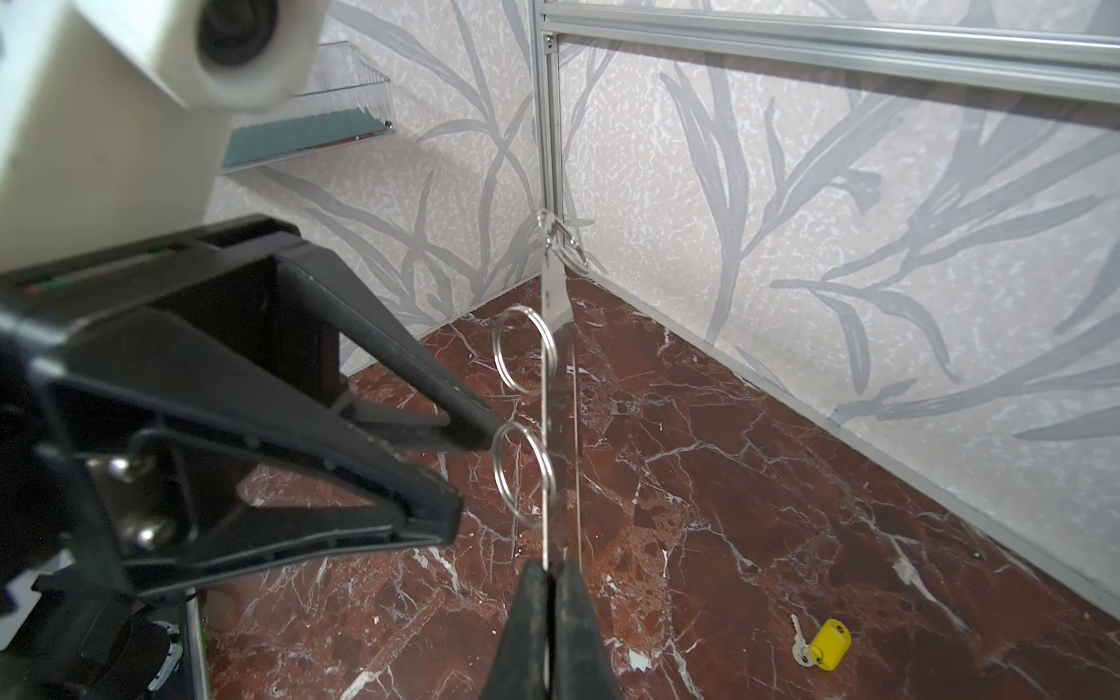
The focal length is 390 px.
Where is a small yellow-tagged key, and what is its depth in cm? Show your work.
Position in the image: (830, 645)
Endpoints: (817, 664), (844, 625)
Size in pixels = √((844 - 817)² + (664 - 625)²) = 47 px
True size ≈ 4.7 cm
Distance = focal length × true size / size in pixels = 390 × 4.7 / 47 = 39.0 cm
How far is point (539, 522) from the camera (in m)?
0.470
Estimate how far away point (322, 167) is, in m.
0.557
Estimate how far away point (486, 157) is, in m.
0.699
